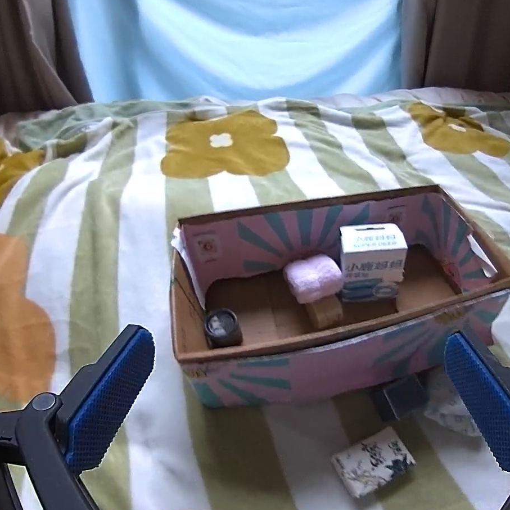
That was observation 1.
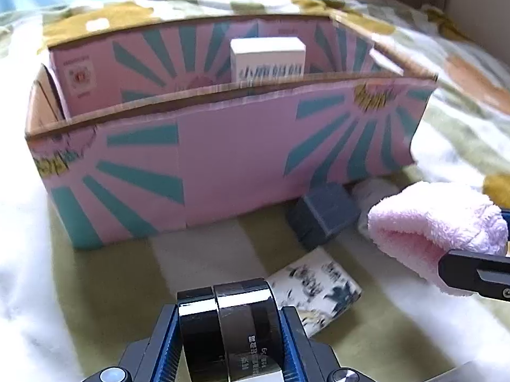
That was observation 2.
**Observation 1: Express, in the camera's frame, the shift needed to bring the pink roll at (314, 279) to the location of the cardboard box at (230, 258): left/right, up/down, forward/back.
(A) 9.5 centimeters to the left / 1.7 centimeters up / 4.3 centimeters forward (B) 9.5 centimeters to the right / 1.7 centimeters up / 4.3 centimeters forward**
(A)

